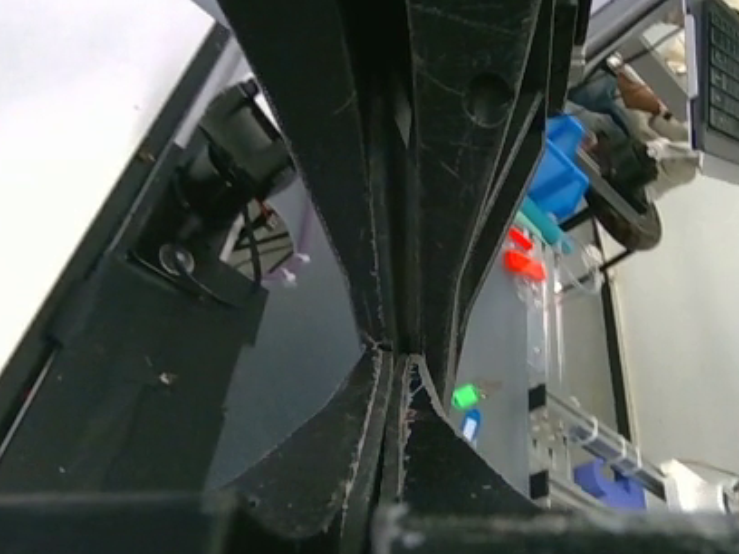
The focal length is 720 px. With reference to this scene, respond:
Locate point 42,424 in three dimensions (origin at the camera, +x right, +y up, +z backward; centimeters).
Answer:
(-21.0, -9.5, -47.1)

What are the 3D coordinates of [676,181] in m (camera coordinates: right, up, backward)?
(0.729, 0.226, -1.644)

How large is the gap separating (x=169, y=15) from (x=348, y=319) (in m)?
0.36

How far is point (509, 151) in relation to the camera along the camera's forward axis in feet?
0.49

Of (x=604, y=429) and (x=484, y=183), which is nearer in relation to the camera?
(x=484, y=183)

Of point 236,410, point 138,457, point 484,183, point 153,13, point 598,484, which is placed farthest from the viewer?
point 598,484

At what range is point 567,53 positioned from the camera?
0.15 meters

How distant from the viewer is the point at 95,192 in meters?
0.58

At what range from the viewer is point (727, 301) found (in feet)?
8.24

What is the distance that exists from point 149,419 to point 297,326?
0.18 meters

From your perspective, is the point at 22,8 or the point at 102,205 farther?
the point at 22,8

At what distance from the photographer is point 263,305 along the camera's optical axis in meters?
0.64

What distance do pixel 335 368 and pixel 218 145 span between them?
233 millimetres

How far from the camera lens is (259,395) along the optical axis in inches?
23.52

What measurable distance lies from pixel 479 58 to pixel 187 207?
0.54m

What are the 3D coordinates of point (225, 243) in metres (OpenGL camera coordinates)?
(-0.127, 0.030, -0.646)

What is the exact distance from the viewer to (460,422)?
2.468 ft

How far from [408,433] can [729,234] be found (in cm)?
291.7

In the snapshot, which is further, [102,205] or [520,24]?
[102,205]

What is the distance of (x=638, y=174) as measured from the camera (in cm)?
147.6

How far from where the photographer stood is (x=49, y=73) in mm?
610

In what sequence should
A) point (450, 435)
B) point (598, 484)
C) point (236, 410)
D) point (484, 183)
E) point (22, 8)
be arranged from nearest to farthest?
point (450, 435)
point (484, 183)
point (236, 410)
point (22, 8)
point (598, 484)

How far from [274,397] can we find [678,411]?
220.8cm
